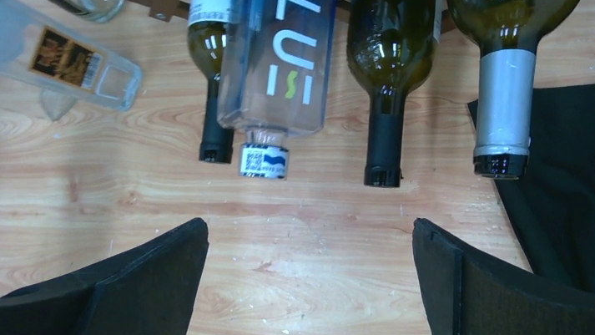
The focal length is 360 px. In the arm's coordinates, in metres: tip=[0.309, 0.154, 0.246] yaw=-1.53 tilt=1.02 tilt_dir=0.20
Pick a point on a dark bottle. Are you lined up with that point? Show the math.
Dark bottle: pixel (210, 5)
Spot straight below the gripper: (374, 229)
Gap right in the image ≈ -0.118 m
Gap up in the image ≈ 0.185 m
Image right, in the arm's axes = (cos(yaw), sin(yaw)) = (cos(-1.53), sin(-1.53)) = (0.041, -0.999)
Image up, in the arm's axes = (-sin(yaw), cos(yaw)) = (0.999, 0.041)
Move = gap right × image right + gap up × image up = -0.118 × (0.041, -0.999) + 0.185 × (0.999, 0.041) = (0.180, 0.125) m
Goal = tip + move = (0.309, 0.154) + (0.180, 0.125) = (0.489, 0.279) m
Distance to move = √(0.180² + 0.125²) = 0.219 m
Lined up (within 0.02 m)? 0.219 ≥ 0.02, so no
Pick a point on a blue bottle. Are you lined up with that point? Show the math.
Blue bottle: pixel (281, 23)
Spot straight below the gripper: (374, 229)
Gap right in the image ≈ -0.034 m
Gap up in the image ≈ 0.126 m
Image right, in the arm's axes = (cos(yaw), sin(yaw)) = (cos(-1.53), sin(-1.53)) = (0.041, -0.999)
Image up, in the arm's axes = (-sin(yaw), cos(yaw)) = (0.999, 0.041)
Move = gap right × image right + gap up × image up = -0.034 × (0.041, -0.999) + 0.126 × (0.999, 0.041) = (0.124, 0.039) m
Goal = tip + move = (0.309, 0.154) + (0.124, 0.039) = (0.433, 0.193) m
Distance to move = √(0.124² + 0.039²) = 0.130 m
Lined up (within 0.02 m)? 0.130 ≥ 0.02, so no
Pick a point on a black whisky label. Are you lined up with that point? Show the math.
Black whisky label: pixel (65, 61)
Spot straight below the gripper: (374, 229)
Gap right in the image ≈ -0.292 m
Gap up in the image ≈ 0.166 m
Image right, in the arm's axes = (cos(yaw), sin(yaw)) = (cos(-1.53), sin(-1.53)) = (0.041, -0.999)
Image up, in the arm's axes = (-sin(yaw), cos(yaw)) = (0.999, 0.041)
Move = gap right × image right + gap up × image up = -0.292 × (0.041, -0.999) + 0.166 × (0.999, 0.041) = (0.154, 0.299) m
Goal = tip + move = (0.309, 0.154) + (0.154, 0.299) = (0.463, 0.453) m
Distance to move = √(0.154² + 0.299²) = 0.336 m
Lined up (within 0.02 m)? 0.336 ≥ 0.02, so no
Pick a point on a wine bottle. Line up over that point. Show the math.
Wine bottle: pixel (507, 13)
Spot straight below the gripper: (374, 229)
Gap right in the image ≈ 0.095 m
Gap up in the image ≈ 0.115 m
Image right, in the arm's axes = (cos(yaw), sin(yaw)) = (cos(-1.53), sin(-1.53)) = (0.041, -0.999)
Image up, in the arm's axes = (-sin(yaw), cos(yaw)) = (0.999, 0.041)
Move = gap right × image right + gap up × image up = 0.095 × (0.041, -0.999) + 0.115 × (0.999, 0.041) = (0.119, -0.090) m
Goal = tip + move = (0.309, 0.154) + (0.119, -0.090) = (0.428, 0.064) m
Distance to move = √(0.119² + (-0.090)²) = 0.149 m
Lined up to begin with (within 0.02 m)? 0.149 ≥ 0.02, so no
